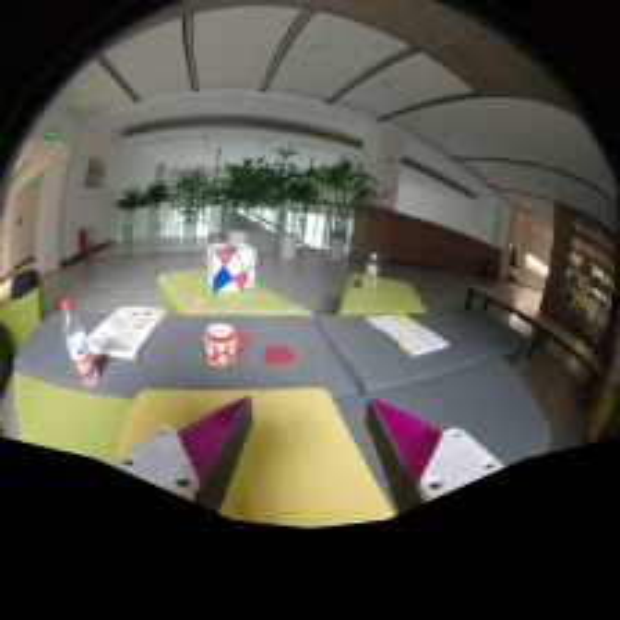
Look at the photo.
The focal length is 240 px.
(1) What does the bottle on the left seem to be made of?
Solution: Clear plastic
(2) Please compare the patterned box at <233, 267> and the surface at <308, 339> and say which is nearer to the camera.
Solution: surface at <308, 339>
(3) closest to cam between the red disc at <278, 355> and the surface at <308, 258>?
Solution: red disc at <278, 355>
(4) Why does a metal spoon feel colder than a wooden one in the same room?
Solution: Metal conducts heat away from your hand faster than wood does.
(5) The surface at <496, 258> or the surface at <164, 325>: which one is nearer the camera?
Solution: surface at <164, 325>
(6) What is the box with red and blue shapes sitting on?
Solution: It is sitting on a green padded seat.
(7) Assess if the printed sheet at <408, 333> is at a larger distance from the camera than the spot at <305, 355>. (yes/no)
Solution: Yes.
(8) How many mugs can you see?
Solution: Just one
